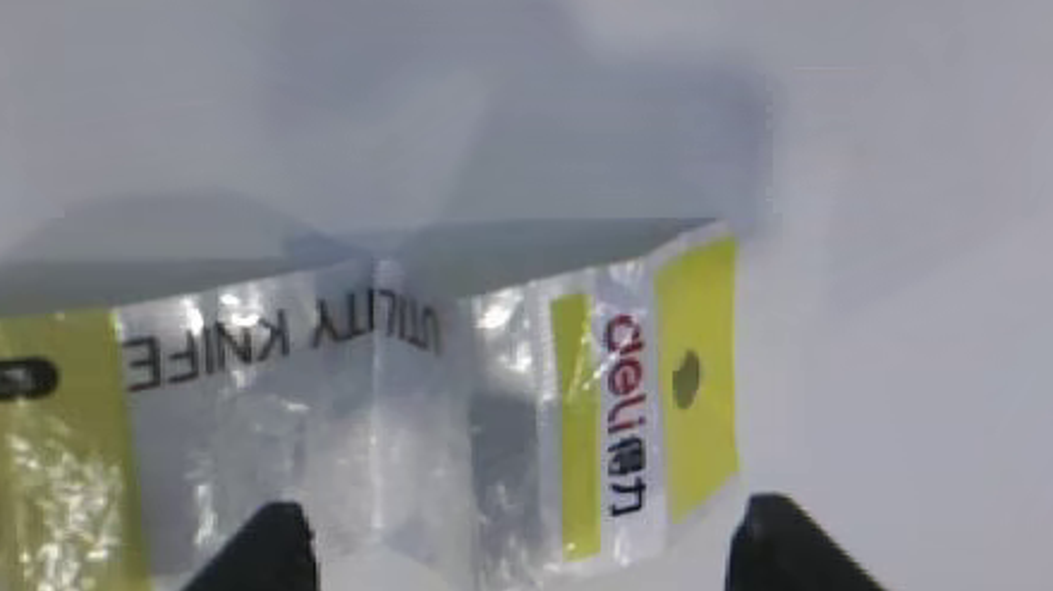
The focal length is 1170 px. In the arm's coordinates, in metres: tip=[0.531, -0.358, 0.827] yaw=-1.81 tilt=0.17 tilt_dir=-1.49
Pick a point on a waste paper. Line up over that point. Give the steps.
Waste paper: pixel (285, 441)
Spot straight below the gripper: (493, 462)
Gap right in the picture ≈ -0.024 m
Gap up in the picture ≈ -0.001 m
Picture right, in the arm's axes = (cos(yaw), sin(yaw)) = (cos(-1.81), sin(-1.81)) = (-0.237, -0.972)
Picture up, in the arm's axes = (-sin(yaw), cos(yaw)) = (0.972, -0.237)
Move = gap right × picture right + gap up × picture up = -0.024 × (-0.237, -0.972) + (-0.001) × (0.972, -0.237) = (0.005, 0.024) m
Goal = tip + move = (0.531, -0.358) + (0.005, 0.024) = (0.536, -0.334) m
Length of the move = √(0.005² + 0.024²) = 0.025 m
Lined up before moving (within 0.02 m)? 0.025 ≥ 0.02, so no
